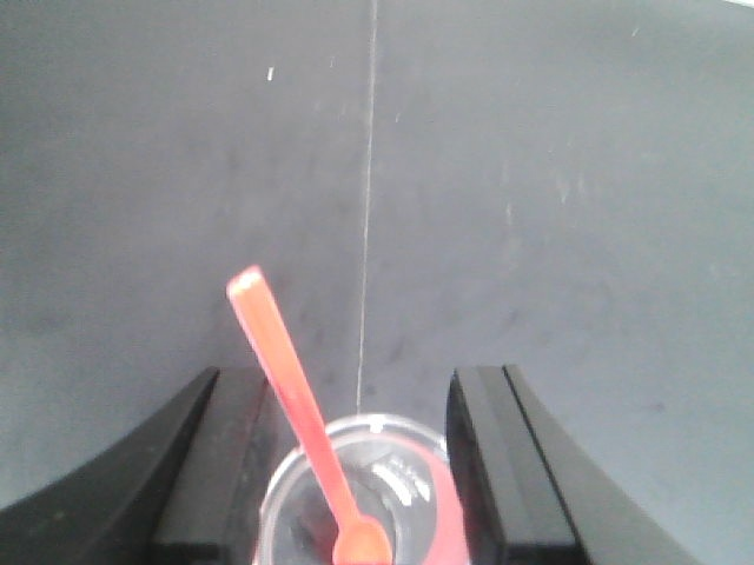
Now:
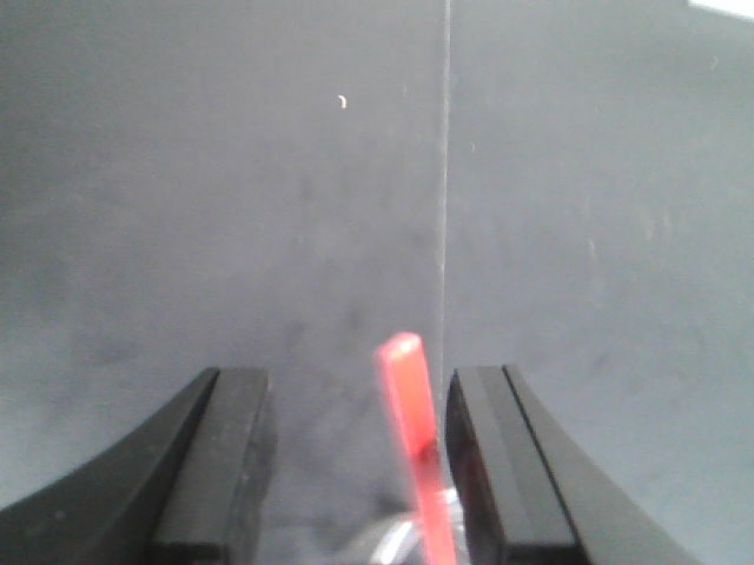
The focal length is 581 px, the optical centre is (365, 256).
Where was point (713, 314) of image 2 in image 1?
[621, 271]
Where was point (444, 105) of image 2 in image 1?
[371, 78]
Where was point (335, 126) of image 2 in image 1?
[262, 100]
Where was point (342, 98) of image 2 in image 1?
[270, 70]
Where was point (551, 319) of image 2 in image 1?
[469, 279]
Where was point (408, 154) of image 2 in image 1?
[334, 126]
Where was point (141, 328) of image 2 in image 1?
[70, 299]
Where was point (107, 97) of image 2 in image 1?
[33, 75]
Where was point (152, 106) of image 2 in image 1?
[78, 84]
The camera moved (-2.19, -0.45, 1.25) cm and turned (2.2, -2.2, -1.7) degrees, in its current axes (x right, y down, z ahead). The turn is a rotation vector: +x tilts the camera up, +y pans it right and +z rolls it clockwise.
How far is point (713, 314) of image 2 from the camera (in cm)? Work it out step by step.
In image 1: (621, 271)
Lens distortion: small
With the camera's turn undone = (621, 271) rotated by (-2.2, 2.2, 1.7) degrees = (648, 302)
Shift in x = 648 − 713 = -65 px
Pixels from centre = 648 − 365 = 283 px
Depth = (focal length × move right − pixels from centre × move ahead) ÷ shift = (581 × (-2.19) − 283 × 1.25) ÷ (-65) = (-1272.39 − 353.75) ÷ (-65) = -1626.14 ÷ (-65) = 25.0 cm
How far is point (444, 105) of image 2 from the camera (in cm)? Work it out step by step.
In image 1: (371, 78)
Lens distortion: small
With the camera's turn undone = (371, 78) rotated by (-2.2, 2.2, 1.7) degrees = (398, 102)
Shift in x = 398 − 444 = -46 px
Pixels from centre = 398 − 365 = 33 px
Depth = (focal length × move right − pixels from centre × move ahead) ÷ shift = (581 × (-2.19) − 33 × 1.25) ÷ (-46) = (-1272.39 − 41.25) ÷ (-46) = -1313.64 ÷ (-46) = 28.6 cm
